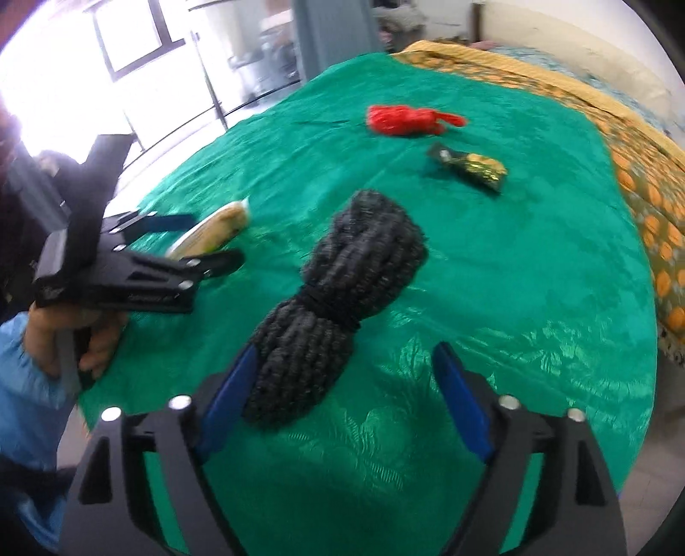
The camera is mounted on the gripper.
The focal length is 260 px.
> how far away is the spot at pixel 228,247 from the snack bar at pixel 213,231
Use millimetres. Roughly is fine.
19 mm
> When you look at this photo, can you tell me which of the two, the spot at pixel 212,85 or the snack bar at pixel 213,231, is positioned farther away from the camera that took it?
The spot at pixel 212,85
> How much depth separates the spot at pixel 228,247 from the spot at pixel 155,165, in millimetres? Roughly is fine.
1807 mm
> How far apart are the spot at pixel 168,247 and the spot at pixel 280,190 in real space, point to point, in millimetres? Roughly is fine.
131 mm
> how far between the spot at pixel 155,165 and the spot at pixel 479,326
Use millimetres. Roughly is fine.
3018 mm
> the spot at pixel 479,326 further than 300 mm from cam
No
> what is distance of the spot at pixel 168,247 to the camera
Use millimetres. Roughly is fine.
227 mm
